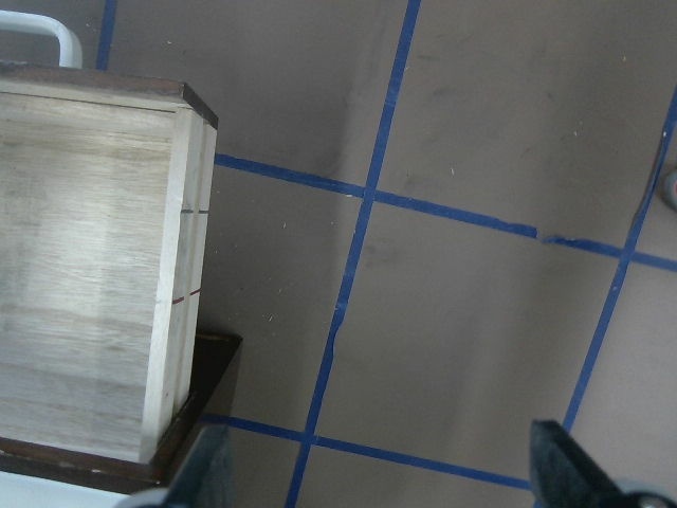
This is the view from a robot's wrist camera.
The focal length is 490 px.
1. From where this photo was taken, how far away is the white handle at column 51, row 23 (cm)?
27.6 cm
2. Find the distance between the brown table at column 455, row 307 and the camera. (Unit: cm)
44.9 cm
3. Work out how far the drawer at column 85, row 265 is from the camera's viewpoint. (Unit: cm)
32.0 cm
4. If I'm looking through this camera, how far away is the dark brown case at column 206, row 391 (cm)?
34.8 cm
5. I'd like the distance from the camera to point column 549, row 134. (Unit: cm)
42.1 cm
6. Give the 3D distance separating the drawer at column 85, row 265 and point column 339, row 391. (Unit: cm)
25.0 cm
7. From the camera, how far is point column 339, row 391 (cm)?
46.4 cm
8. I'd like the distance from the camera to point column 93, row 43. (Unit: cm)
40.9 cm
